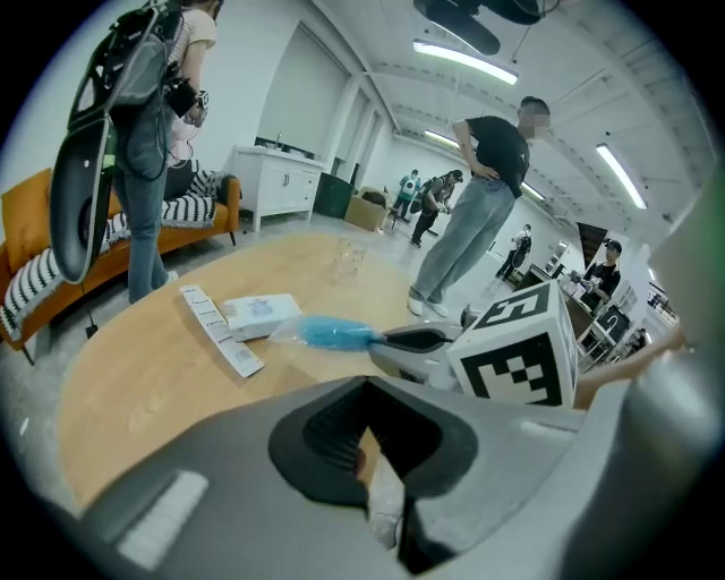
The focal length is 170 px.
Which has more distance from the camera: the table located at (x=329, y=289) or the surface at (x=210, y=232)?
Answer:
The surface at (x=210, y=232).
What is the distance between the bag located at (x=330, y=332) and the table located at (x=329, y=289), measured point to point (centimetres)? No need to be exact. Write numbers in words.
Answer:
Twenty-four centimetres.
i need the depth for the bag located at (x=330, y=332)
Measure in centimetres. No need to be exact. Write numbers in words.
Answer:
Twenty-one centimetres.
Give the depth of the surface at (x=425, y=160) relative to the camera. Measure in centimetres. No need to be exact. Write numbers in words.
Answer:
Three hundred ninety-eight centimetres.
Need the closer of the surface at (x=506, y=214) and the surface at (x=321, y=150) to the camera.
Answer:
The surface at (x=506, y=214).
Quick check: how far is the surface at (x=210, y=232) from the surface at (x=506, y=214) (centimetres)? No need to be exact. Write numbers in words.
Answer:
One hundred ninety-six centimetres.
